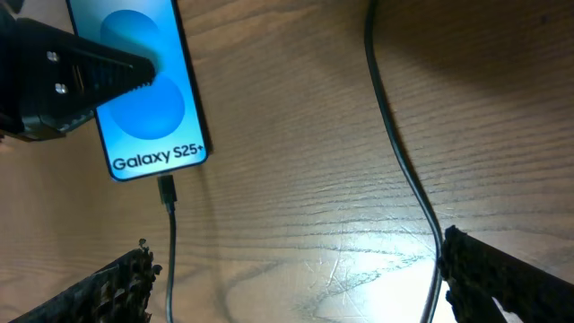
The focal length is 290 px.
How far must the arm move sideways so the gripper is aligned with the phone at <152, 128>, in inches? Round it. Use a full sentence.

Taken left-right from the claw, the phone at <152, 128> is located 4 in left.

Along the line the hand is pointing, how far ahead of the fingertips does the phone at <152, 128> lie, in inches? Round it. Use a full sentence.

Measured along the approach axis, the fingertips are short of the phone at <152, 128> by 6 in.

